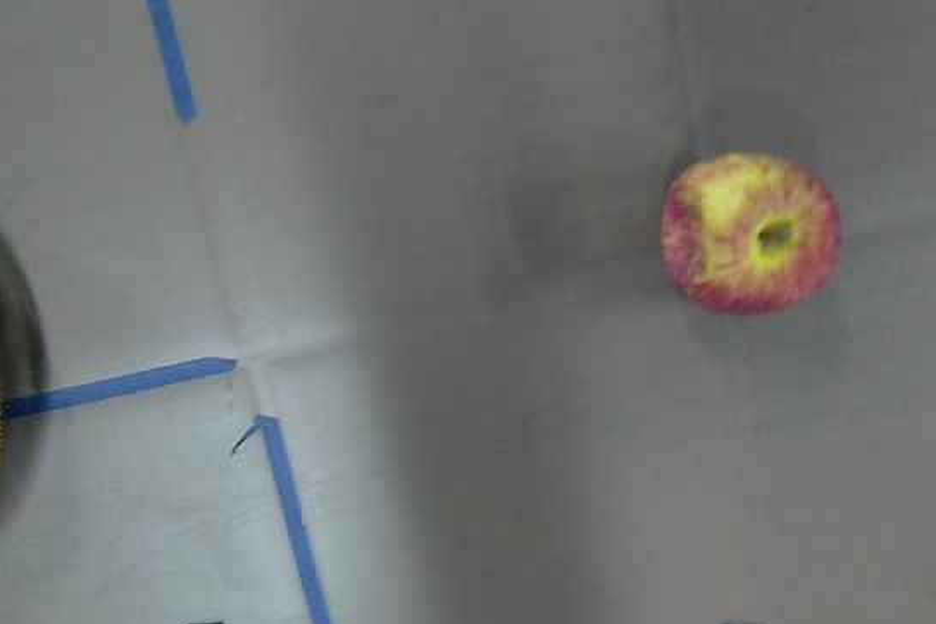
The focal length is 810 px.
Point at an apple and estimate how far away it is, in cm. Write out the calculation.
Pixel: (750, 228)
Edge pixels: (751, 154), (751, 312)
Size in the image = 312 − 154 = 158 px
True size ≈ 6.7 cm
Distance from the camera = focal length × true size / size in the image = 810 × 6.7 / 158 = 34.3 cm
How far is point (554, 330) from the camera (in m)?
0.402
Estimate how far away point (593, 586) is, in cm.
42.9
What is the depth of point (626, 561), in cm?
42.6
